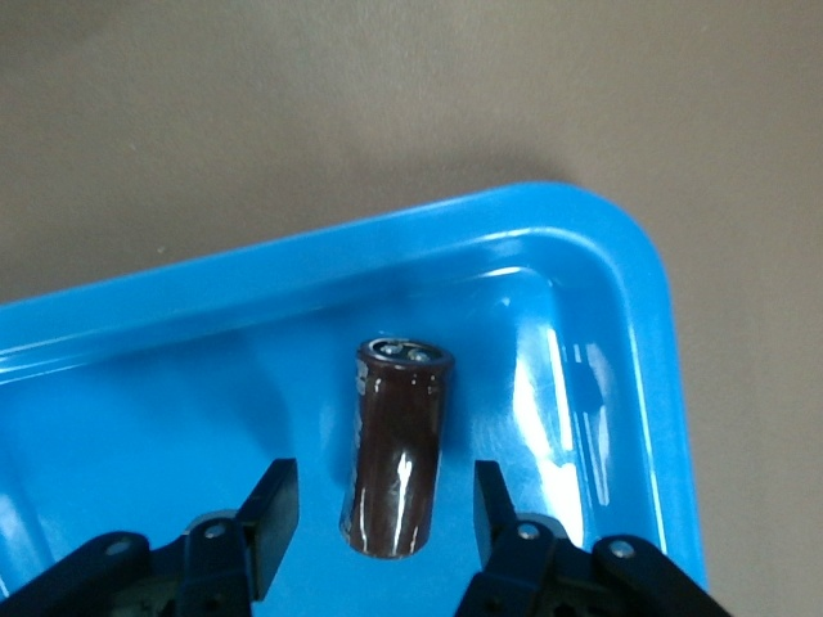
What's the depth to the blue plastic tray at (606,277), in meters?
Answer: 0.134
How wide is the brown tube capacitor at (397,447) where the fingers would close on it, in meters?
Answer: 0.024
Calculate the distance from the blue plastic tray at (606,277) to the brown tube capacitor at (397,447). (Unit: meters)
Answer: 0.073
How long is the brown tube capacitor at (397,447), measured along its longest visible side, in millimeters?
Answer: 65
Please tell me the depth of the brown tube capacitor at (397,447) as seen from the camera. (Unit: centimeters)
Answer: 13.8
